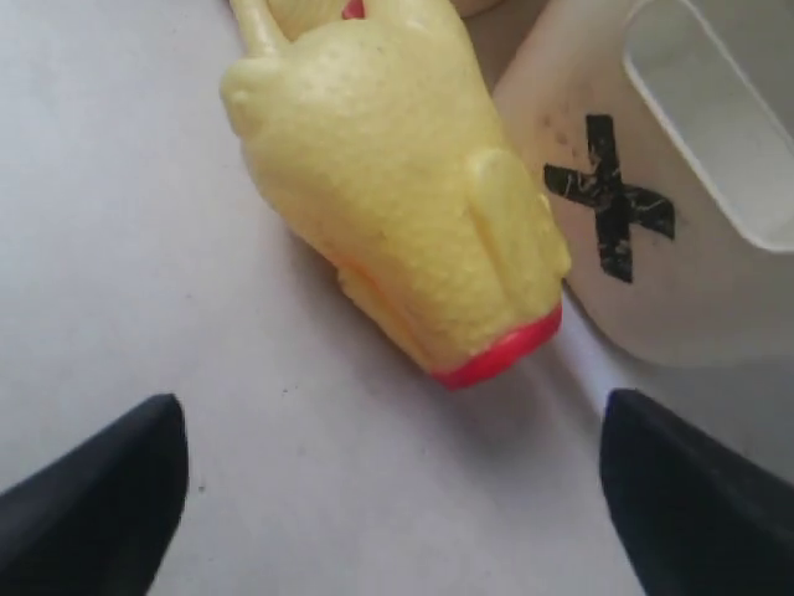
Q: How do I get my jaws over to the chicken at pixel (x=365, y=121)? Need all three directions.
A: Left by 0.7 cm / up by 5.2 cm / forward by 7.2 cm.
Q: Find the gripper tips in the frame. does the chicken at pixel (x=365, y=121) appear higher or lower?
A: Higher.
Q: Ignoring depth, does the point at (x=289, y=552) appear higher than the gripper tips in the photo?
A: No.
